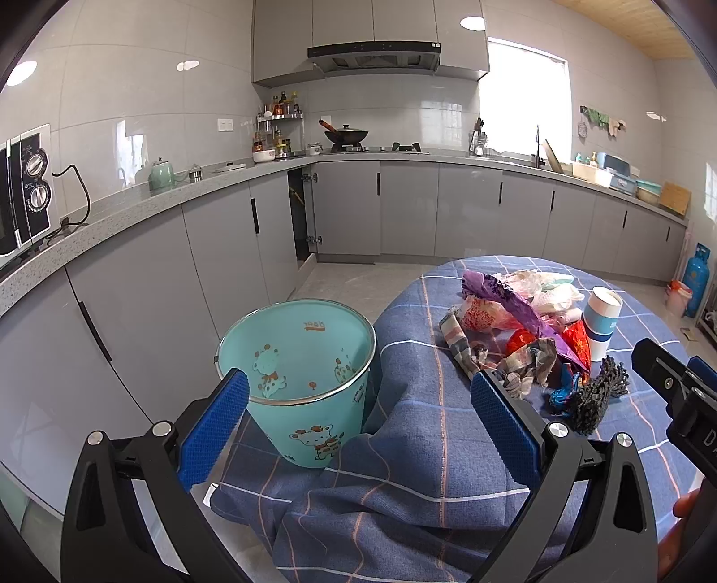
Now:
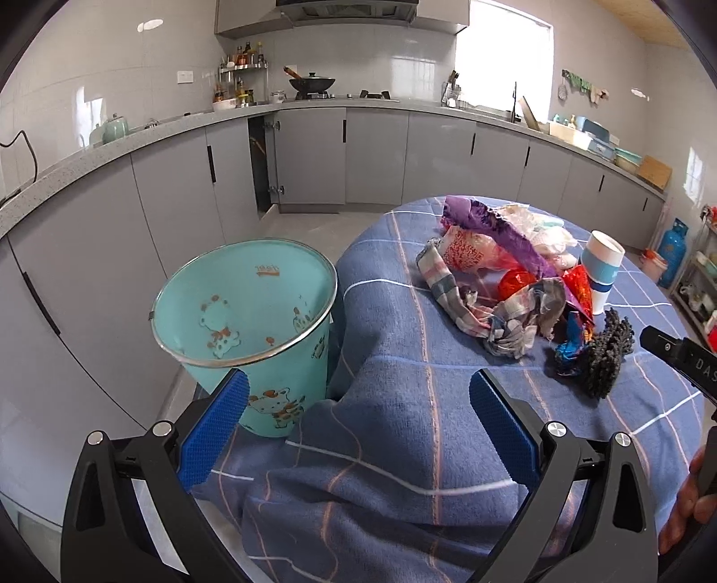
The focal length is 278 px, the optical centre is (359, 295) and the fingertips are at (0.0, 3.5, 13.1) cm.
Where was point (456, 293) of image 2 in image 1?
[468, 353]
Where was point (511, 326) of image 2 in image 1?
[510, 378]
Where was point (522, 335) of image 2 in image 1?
[520, 384]
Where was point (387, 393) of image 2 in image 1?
[411, 428]
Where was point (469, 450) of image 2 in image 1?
[468, 470]
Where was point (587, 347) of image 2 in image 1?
[575, 393]
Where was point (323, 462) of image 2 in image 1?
[358, 483]
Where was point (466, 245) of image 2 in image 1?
[480, 311]
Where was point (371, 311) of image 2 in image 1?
[401, 367]
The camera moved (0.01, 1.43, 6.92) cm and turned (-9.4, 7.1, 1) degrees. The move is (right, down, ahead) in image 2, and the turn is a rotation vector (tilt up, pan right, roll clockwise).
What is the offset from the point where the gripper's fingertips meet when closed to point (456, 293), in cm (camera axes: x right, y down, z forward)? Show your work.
Same point in image 1: (468, 353)
Lens distortion: too large to triangulate
Estimated depth ≈ 21.9 cm
Right of the camera ≈ 8.0 cm
Down from the camera ≈ -0.1 cm
Offset = (right, down, depth) - fingertips = (8.0, -0.1, 21.9) - (0.0, 3.5, 13.1) = (8.0, -3.6, 8.8) cm
Between the fingers? no
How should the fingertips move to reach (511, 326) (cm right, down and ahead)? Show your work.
Same point in image 1: (510, 378)
Lens distortion: too large to triangulate
Estimated depth ≈ 19.1 cm
Right of the camera ≈ 11.8 cm
Down from the camera ≈ 2.5 cm
Offset = (right, down, depth) - fingertips = (11.8, 2.5, 19.1) - (0.0, 3.5, 13.1) = (11.8, -1.0, 6.0) cm
Between the fingers? no
